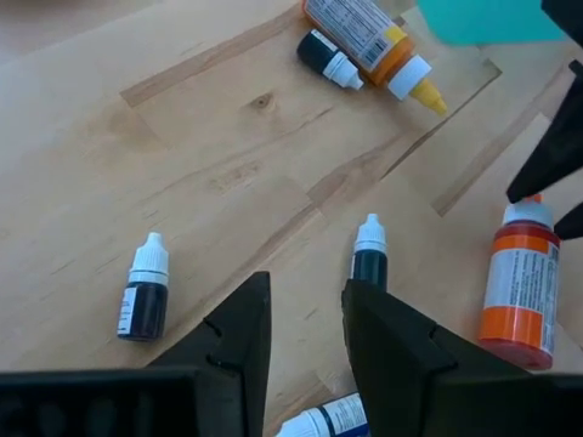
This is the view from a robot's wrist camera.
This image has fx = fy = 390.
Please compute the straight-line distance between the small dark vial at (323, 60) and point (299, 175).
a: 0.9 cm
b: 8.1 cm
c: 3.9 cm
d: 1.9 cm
b
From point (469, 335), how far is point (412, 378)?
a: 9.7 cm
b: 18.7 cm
b
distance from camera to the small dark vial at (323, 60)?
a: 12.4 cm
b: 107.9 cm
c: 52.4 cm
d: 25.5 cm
d
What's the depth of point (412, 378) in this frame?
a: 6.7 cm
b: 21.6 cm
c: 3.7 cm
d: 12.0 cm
a
